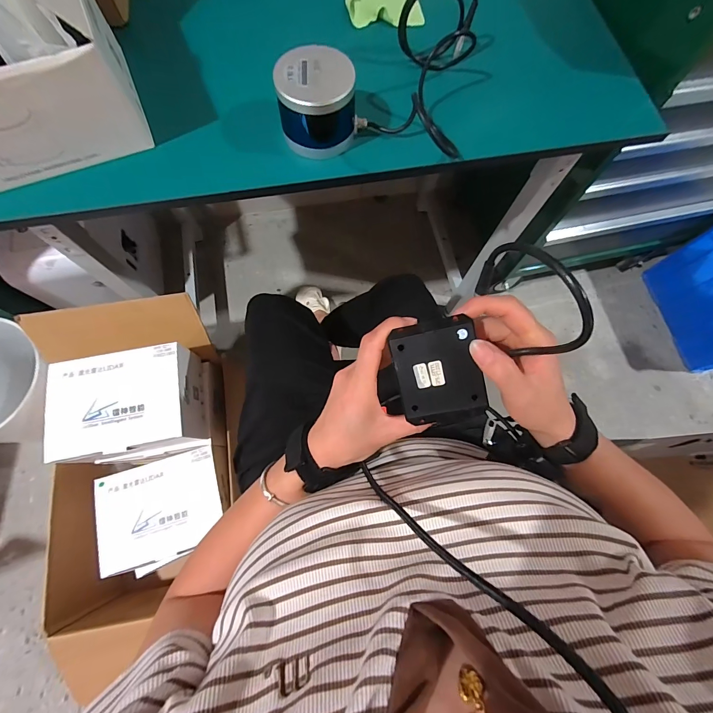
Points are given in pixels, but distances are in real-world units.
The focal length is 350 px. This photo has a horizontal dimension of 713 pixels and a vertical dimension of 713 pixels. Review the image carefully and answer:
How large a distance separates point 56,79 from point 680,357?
1721mm

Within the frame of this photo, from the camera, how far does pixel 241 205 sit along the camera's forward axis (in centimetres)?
129.2

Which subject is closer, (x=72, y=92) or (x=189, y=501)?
(x=72, y=92)

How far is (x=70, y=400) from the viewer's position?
0.70 meters

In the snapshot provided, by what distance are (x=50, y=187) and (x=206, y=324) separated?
2.278ft

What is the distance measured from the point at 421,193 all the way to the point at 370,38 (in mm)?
775

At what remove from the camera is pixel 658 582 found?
0.19 m

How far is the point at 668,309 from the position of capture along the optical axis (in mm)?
1268

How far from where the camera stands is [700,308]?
1.15m

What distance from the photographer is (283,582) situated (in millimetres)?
227

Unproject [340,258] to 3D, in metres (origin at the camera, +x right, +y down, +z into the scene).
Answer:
(-0.060, -0.361, 1.288)

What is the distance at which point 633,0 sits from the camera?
1.819 feet

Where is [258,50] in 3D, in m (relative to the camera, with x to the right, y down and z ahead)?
(-0.153, -0.476, 0.541)

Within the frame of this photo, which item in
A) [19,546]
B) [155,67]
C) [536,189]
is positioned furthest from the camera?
[19,546]

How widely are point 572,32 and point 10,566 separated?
1785 mm

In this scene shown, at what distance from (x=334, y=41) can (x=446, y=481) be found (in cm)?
67.6

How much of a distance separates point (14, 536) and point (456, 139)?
5.035 ft

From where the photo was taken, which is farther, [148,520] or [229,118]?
[148,520]

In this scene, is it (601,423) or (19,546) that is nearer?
(19,546)

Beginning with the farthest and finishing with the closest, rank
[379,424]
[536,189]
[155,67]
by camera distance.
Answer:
[536,189], [155,67], [379,424]

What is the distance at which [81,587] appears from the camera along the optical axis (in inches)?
31.57

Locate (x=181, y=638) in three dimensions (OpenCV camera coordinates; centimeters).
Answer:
(-11.8, 19.0, 23.6)

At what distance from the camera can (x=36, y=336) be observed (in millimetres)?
757
